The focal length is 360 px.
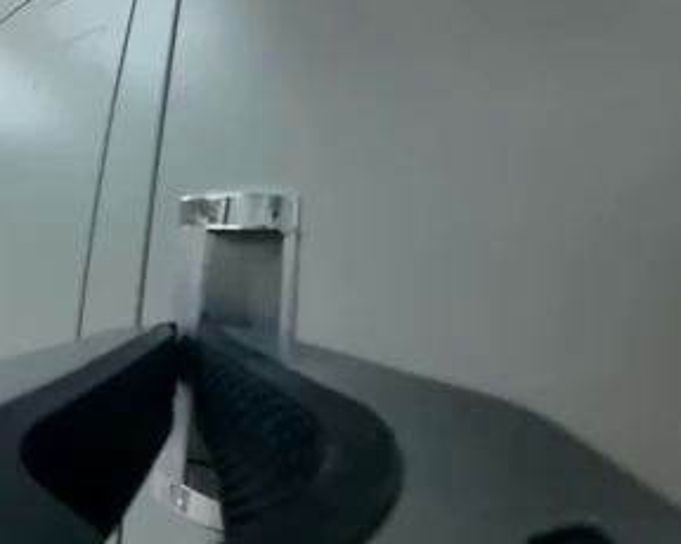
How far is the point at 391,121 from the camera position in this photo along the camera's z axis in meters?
0.096

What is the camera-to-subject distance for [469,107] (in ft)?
0.301

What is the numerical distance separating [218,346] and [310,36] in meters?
0.101

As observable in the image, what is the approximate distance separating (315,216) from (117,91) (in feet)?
0.351

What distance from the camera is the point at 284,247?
117 millimetres

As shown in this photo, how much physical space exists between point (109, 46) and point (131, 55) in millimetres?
21

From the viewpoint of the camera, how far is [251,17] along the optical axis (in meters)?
0.105

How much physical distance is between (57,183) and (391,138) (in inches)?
5.67

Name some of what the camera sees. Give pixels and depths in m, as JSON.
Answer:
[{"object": "chrome handle", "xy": [235, 254], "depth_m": 0.118}]

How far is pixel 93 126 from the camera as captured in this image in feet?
0.396

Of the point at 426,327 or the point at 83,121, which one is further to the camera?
the point at 83,121

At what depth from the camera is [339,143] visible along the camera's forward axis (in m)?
0.099

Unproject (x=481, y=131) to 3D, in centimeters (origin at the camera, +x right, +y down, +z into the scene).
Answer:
(3.8, -3.3, 9.1)

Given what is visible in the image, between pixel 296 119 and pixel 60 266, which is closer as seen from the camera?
pixel 296 119

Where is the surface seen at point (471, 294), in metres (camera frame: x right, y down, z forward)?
(0.031, 0.006, 0.093)

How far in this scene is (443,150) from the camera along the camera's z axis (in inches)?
3.69

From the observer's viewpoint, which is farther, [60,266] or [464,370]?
[60,266]

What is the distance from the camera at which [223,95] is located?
4.21 inches
